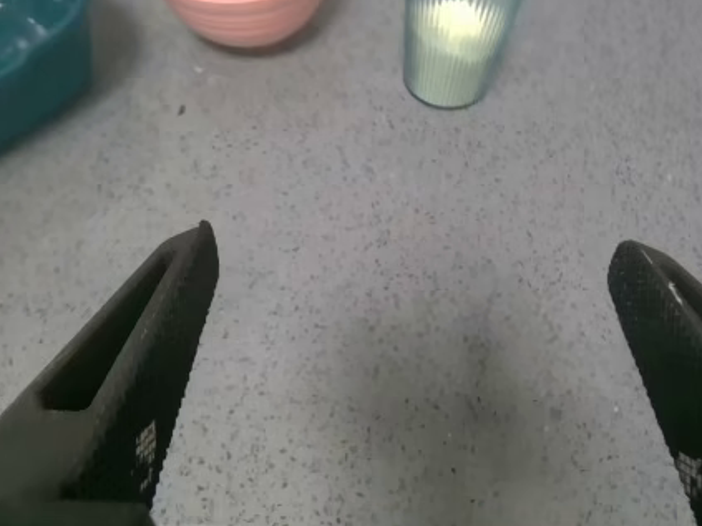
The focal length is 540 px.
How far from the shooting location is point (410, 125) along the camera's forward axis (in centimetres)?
42.4

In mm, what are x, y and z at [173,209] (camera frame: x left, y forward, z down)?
(126, 389, -38)

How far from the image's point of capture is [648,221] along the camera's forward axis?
0.381 m

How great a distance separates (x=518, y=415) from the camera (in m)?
0.318

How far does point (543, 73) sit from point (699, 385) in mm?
419

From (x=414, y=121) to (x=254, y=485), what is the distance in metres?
0.286

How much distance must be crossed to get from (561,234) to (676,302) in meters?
0.300

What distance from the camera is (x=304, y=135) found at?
1.380ft

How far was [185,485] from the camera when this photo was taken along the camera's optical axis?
0.995ft

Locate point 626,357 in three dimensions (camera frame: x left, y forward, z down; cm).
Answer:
(-17.5, 33.4, 6.0)

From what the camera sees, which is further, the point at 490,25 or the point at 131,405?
the point at 490,25

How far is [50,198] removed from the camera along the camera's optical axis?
39.5 centimetres

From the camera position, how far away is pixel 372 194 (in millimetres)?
394

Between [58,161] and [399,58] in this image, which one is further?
[399,58]

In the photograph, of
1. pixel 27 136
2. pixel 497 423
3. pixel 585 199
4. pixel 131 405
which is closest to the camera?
pixel 131 405

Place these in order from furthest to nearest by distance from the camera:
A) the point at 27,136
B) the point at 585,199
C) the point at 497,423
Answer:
the point at 27,136 > the point at 585,199 > the point at 497,423

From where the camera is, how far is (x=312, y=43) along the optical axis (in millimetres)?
466

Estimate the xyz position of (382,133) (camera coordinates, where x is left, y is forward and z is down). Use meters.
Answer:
(-0.025, 0.421, -0.100)

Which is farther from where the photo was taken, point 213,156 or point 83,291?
point 213,156

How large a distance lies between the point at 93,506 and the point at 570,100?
0.457 metres

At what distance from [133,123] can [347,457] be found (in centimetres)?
30.1

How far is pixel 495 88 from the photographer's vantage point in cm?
44.1

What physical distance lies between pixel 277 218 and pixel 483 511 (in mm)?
231
